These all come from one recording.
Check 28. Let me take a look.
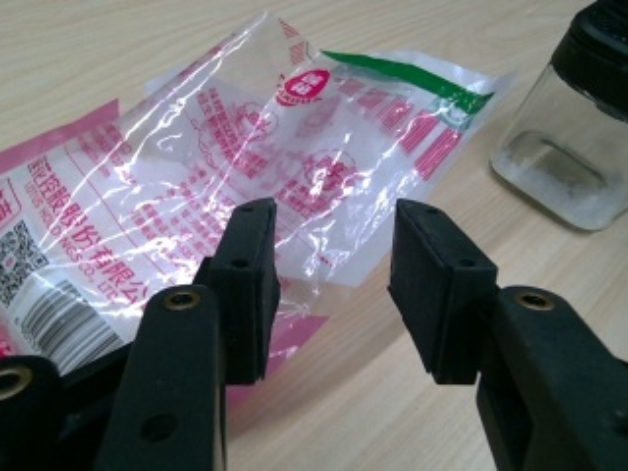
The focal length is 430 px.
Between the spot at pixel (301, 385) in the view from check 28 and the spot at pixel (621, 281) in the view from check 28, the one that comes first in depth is the spot at pixel (301, 385) in the view from check 28.
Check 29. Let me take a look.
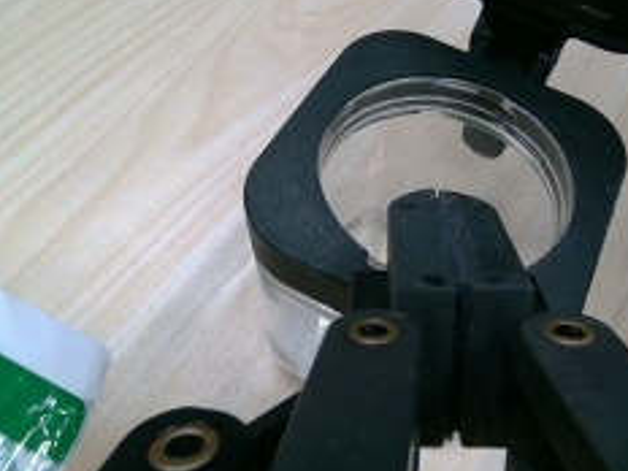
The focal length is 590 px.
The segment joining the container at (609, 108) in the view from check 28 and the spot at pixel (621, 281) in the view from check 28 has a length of 89 mm.
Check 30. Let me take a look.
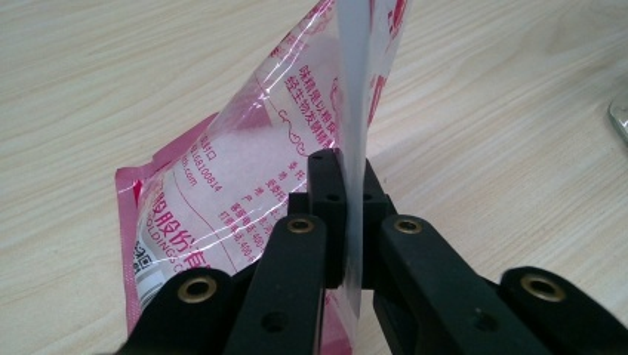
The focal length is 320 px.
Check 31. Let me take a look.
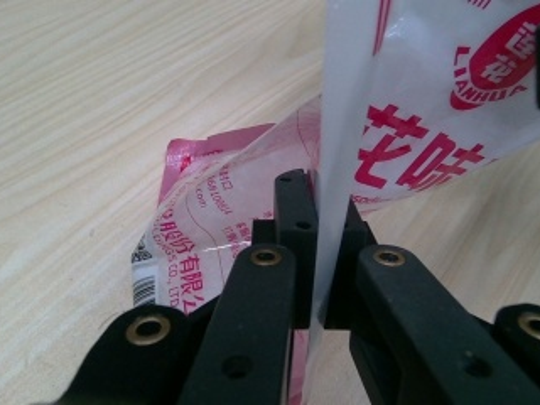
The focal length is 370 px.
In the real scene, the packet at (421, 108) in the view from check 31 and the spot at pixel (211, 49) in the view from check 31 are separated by 205 mm, point to point.
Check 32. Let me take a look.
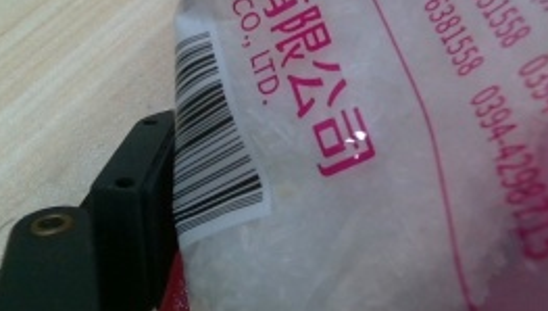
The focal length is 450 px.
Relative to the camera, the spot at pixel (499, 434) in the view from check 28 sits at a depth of 70 mm.
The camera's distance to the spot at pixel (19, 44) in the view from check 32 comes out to 133 mm.
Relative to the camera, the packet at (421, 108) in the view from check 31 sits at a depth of 88 mm.
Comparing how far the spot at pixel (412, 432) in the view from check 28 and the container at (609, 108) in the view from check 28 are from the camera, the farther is the container at (609, 108) in the view from check 28.
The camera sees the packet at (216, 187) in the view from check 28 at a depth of 170 mm.
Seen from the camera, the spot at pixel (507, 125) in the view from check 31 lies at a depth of 97 mm.
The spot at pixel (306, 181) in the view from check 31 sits 102 mm from the camera.
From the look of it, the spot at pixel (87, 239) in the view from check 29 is 214 mm from the camera.
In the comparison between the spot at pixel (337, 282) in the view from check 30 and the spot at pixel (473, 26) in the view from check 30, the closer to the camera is the spot at pixel (337, 282) in the view from check 30.
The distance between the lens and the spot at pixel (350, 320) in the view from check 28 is 183 mm.
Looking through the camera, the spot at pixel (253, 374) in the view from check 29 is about 188 mm away.
